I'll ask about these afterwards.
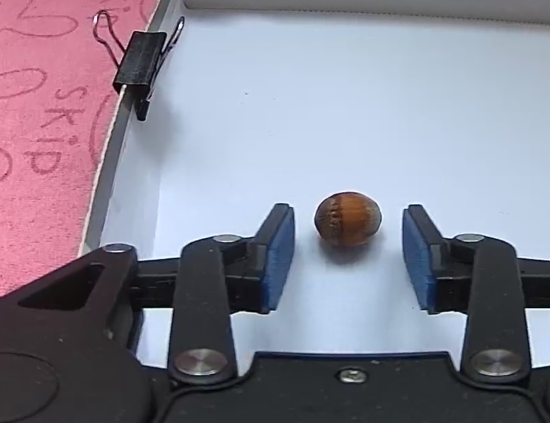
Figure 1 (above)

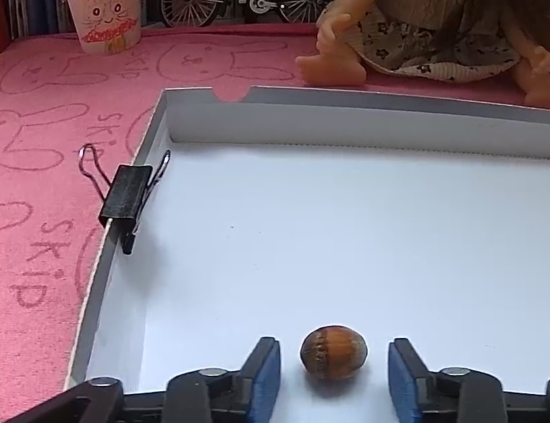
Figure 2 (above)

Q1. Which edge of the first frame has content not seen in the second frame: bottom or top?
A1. bottom

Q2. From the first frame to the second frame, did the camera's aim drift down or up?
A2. up

